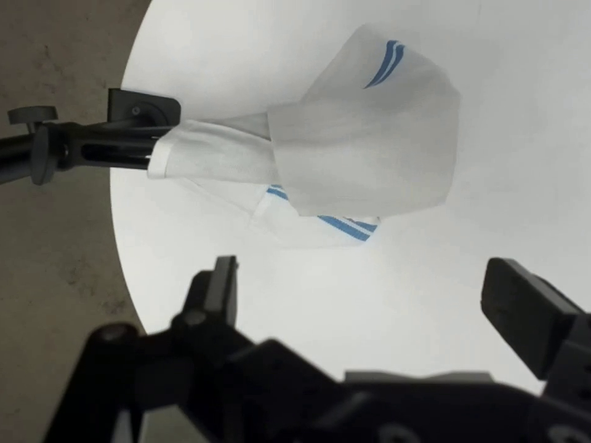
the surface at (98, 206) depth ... 1299 mm
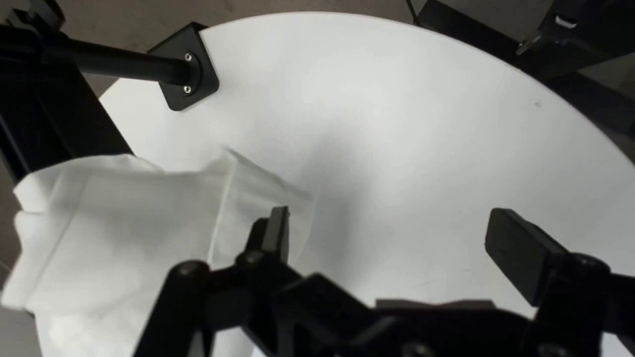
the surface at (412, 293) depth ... 422 mm
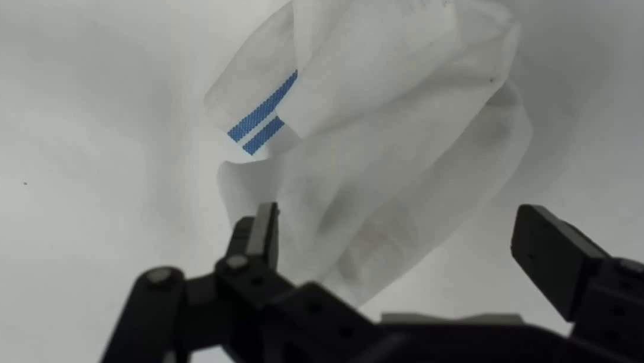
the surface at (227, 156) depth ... 324 mm
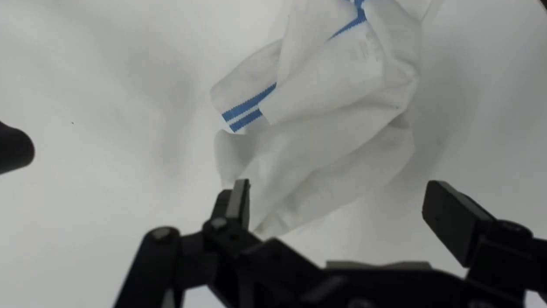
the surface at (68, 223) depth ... 416 mm
